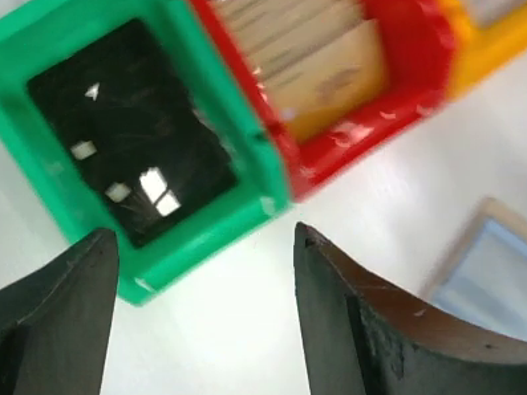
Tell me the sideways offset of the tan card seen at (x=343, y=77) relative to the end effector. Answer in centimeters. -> right 9 centimeters
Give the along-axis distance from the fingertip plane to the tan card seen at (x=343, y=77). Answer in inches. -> 7 inches
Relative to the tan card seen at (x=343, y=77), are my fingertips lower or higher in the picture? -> lower
